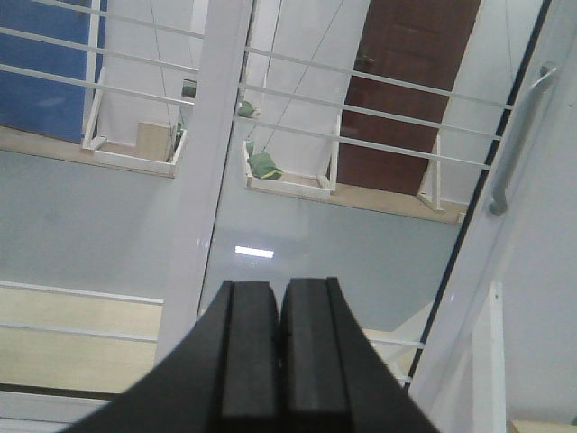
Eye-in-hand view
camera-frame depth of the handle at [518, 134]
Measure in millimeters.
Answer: 973 mm
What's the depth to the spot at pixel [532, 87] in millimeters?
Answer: 953 mm
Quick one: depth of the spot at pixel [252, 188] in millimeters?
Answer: 940 mm
